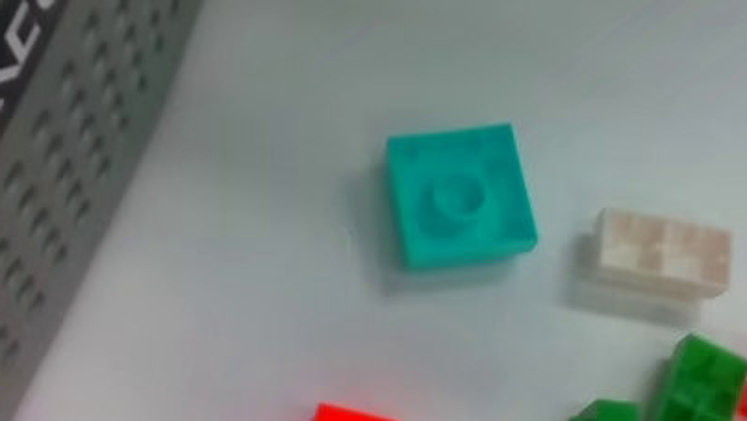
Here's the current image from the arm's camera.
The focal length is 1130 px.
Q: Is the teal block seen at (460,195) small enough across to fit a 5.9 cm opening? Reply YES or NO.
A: YES
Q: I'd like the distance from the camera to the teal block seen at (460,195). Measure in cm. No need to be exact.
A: 27
